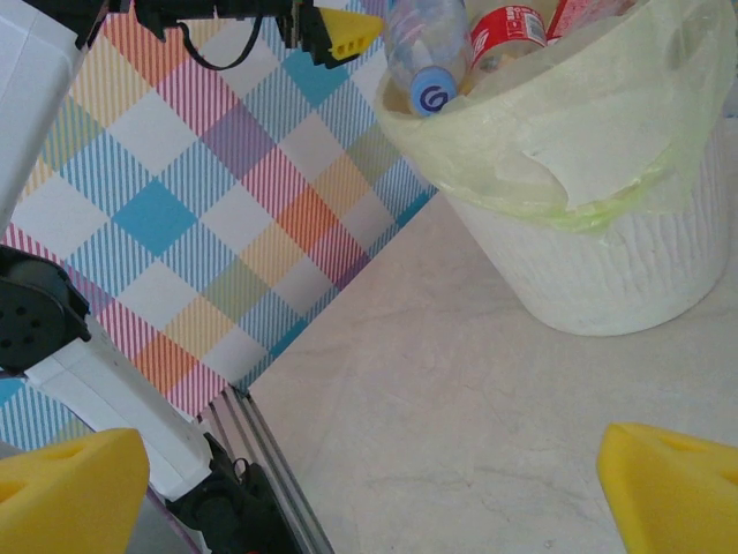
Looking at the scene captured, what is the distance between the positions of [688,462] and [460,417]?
0.451m

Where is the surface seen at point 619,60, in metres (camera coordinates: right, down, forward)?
(0.151, -0.128, 0.264)

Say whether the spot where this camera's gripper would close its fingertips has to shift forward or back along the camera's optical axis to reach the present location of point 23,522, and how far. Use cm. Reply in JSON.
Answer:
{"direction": "back", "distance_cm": 3.0}

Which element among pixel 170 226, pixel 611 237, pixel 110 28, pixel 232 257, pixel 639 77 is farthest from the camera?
pixel 232 257

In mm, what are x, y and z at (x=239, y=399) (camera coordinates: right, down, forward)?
(-212, 207, 772)

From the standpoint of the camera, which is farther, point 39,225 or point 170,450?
point 39,225

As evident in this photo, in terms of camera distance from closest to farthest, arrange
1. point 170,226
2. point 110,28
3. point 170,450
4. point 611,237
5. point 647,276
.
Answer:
1. point 611,237
2. point 647,276
3. point 170,450
4. point 110,28
5. point 170,226

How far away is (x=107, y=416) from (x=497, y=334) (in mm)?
420

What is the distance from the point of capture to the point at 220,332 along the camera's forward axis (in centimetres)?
78.6

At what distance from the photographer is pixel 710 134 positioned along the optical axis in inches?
12.90

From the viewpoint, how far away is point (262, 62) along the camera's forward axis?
0.695 meters

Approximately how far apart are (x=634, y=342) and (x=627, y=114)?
25.5 centimetres

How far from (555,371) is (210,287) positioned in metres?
0.541

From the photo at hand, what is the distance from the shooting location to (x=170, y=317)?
735mm

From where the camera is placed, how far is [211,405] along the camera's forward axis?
2.646 feet

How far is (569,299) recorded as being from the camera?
0.436m

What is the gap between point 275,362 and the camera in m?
0.782

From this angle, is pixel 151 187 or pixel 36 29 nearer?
pixel 36 29

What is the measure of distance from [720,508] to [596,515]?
1.223 feet

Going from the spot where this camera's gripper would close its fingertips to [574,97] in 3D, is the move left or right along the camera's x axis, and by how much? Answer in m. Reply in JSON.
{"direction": "right", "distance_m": 0.128}

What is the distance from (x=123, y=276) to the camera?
2.244 ft

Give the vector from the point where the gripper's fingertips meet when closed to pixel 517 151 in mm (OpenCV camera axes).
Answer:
(103, -121, 214)

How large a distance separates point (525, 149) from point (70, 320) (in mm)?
368

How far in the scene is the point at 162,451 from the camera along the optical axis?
432 mm

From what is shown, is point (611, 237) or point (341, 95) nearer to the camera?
point (611, 237)

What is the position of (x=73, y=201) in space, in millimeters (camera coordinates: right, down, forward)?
(-405, -108, 626)

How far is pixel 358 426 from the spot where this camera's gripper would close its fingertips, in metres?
0.510
